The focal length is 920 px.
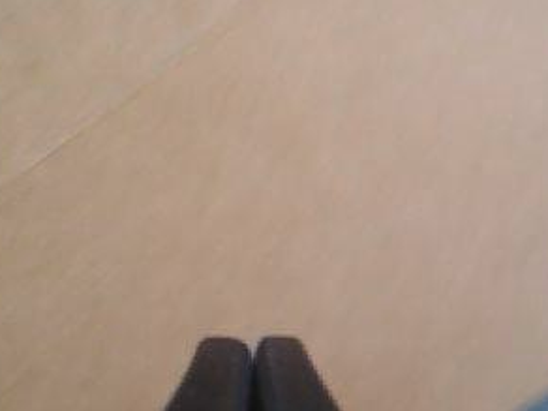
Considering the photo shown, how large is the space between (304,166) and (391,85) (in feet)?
0.094

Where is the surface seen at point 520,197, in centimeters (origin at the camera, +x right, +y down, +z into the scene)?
(5.6, -0.2, 21.5)

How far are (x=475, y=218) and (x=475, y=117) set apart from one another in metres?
0.024

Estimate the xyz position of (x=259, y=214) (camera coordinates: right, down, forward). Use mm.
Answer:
(-3, 2, 217)

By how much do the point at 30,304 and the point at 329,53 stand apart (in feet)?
0.303

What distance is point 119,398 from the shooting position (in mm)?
208

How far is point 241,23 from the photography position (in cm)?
22.7

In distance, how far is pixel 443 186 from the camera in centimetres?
21.6

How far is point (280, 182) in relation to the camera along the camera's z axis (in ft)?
0.715

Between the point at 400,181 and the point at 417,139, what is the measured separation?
0.036 ft

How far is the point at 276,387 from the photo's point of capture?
4.06 inches

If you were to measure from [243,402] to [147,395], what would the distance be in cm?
11.2

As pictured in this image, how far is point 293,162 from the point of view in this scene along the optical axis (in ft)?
0.718

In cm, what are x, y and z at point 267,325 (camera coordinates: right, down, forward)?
(-0.2, 2.7, 21.0)

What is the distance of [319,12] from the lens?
227mm

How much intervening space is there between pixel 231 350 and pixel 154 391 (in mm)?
99

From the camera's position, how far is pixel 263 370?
4.24 inches

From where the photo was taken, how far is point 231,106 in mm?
223
